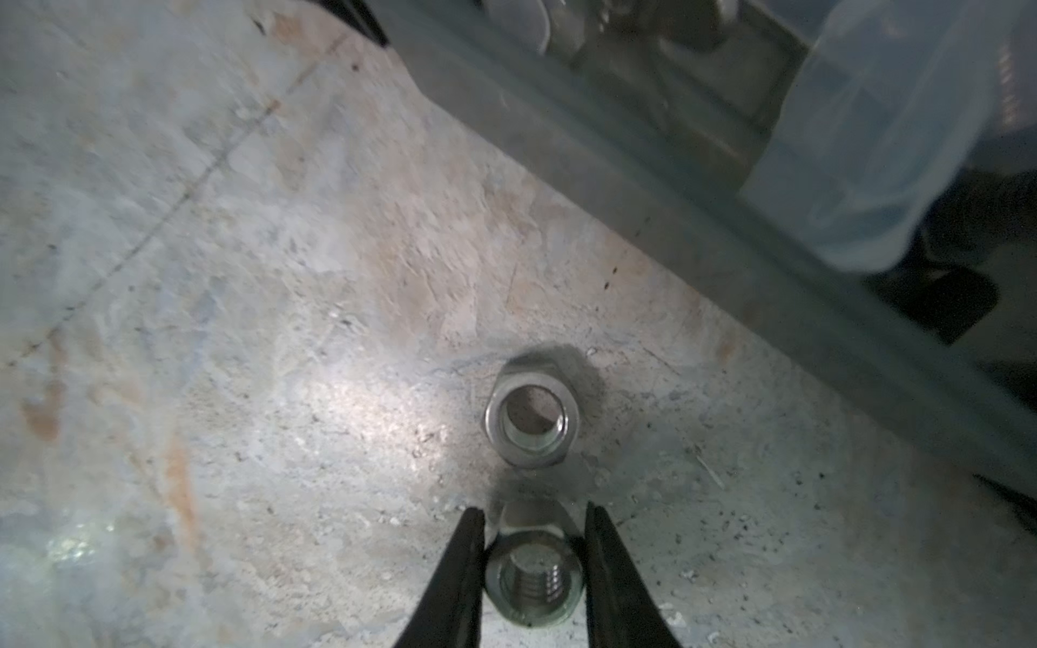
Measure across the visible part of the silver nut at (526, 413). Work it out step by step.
Real size ≈ 2.4 cm
Edges: (484, 413), (579, 413)
Size in pixels = 579 - 484 = 95 px
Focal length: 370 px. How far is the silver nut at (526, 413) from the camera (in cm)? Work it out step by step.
Distance = focal length · real size / size in pixels = 370 · 2.4 / 95 = 9.3 cm
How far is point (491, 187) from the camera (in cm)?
9.8
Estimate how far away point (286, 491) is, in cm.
10.4
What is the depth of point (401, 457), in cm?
10.3
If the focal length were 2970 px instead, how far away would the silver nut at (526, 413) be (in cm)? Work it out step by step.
Distance = focal length · real size / size in pixels = 2970 · 2.4 / 95 = 75.0 cm
